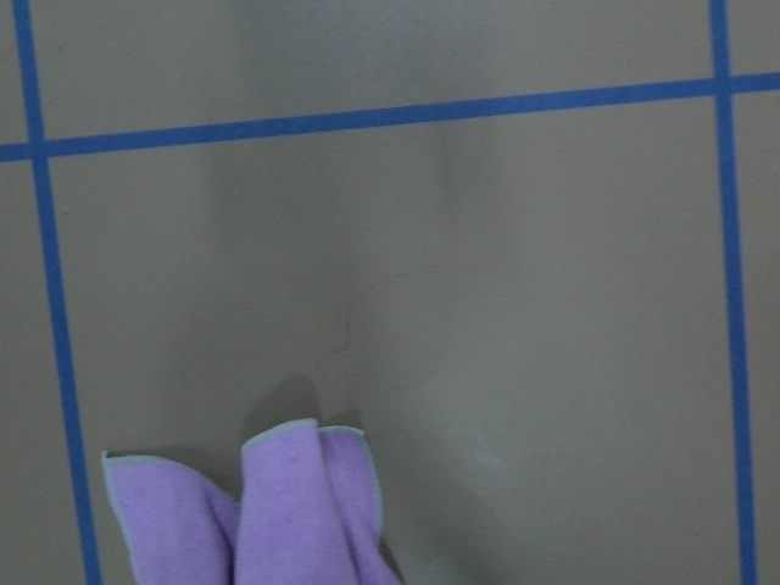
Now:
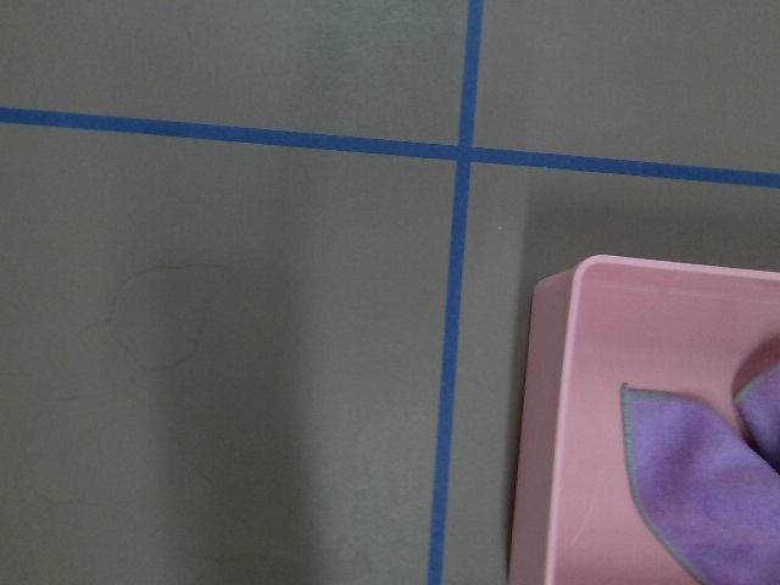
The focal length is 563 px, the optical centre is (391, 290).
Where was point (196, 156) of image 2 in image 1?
[409, 145]
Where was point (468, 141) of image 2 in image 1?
[724, 70]
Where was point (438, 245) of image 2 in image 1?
[704, 200]
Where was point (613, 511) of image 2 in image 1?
out of view
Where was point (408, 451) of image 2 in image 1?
[700, 441]
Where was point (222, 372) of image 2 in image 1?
[476, 384]
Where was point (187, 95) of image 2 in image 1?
[387, 76]
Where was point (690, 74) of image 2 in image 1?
out of view
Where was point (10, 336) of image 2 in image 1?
[239, 381]
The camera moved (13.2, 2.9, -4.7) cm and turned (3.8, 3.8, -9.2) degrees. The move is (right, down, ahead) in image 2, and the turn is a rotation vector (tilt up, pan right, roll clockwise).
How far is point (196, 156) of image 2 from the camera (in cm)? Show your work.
Match in image 1: (409, 145)
Lens distortion: small
With the camera's turn undone = (409, 145) rotated by (-3.8, -3.8, 9.2) degrees = (391, 186)
Disparity in x = 391 − 196 = 195 px
Pixels from centre = 391 − 391 = 0 px
Depth = (focal length × move right − pixels from centre × move ahead) ÷ disparity = (563 × 13.2 − 0 × (-4.7)) ÷ 195 = (7431.6 − 0) ÷ 195 = 7431.6 ÷ 195 = 38.1 cm
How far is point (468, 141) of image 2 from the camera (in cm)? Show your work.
Match in image 1: (724, 70)
Lens distortion: small
With the camera's turn undone = (724, 70) rotated by (-3.8, -3.8, 9.2) degrees = (695, 169)
Disparity in x = 695 − 468 = 227 px
Pixels from centre = 695 − 391 = 304 px
Depth = (focal length × move right − pixels from centre × move ahead) ÷ disparity = (563 × 13.2 − 304 × (-4.7)) ÷ 227 = (7431.6 − (-1428.8)) ÷ 227 = 8860.4 ÷ 227 = 39.0 cm
